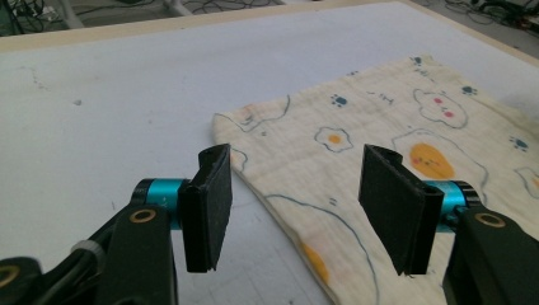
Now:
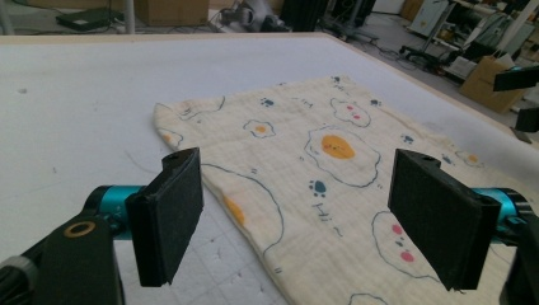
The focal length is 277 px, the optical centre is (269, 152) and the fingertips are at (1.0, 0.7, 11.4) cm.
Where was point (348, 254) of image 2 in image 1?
out of view
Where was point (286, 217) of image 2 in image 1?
[379, 271]
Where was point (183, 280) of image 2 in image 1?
out of view
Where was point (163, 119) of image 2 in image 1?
[224, 133]
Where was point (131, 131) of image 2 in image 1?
[190, 151]
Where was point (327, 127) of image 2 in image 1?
[414, 132]
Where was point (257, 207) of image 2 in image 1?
[342, 256]
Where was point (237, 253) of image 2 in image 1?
out of view
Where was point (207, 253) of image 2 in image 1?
out of view
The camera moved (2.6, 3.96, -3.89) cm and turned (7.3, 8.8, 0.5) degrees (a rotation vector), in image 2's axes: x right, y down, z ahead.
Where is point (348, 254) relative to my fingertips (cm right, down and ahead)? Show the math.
Same point in image 1: out of view, so can't triangulate
Depth by eye: about 17.7 cm
Right of the camera = (x - centre x) * depth / focal length = (348 - 269) * 17.7 / 277 = 5.0 cm
Down from the camera = (y - centre y) * depth / focal length = (254 - 152) * 17.7 / 277 = 6.5 cm
Offset = (right, down, depth) - fingertips = (5.0, 6.5, 17.7) - (1.0, 0.7, 11.4) = (4.0, 5.8, 6.3) cm
If I closed now, would that point be between the fingertips? no
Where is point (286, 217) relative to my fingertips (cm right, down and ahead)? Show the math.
Same point in image 1: (379, 271)
Lens distortion: small
Corrected for the turn = (379, 271) rotated by (-7.3, -8.8, -0.5) degrees = (339, 307)
Disparity in y = 307 - 217 = 90 px
Pixels from centre = 307 - 152 = 155 px
Depth = (focal length * move down - pixels from centre * move ahead) / disparity = (277 * 3.96 - 155 * (-3.89)) / 90 = (1096.92 - (-602.95)) / 90 = 1699.87 / 90 = 18.9 cm
Right of the camera = (x - centre x) * depth / focal length = (286 - 269) * 18.9 / 277 = 1.2 cm
Down from the camera = (y - centre y) * depth / focal length = (217 - 152) * 18.9 / 277 = 4.4 cm
Offset = (right, down, depth) - fingertips = (1.2, 4.4, 18.9) - (1.0, 0.7, 11.4) = (0.2, 3.7, 7.5) cm
If I closed now, would that point be between the fingertips? no
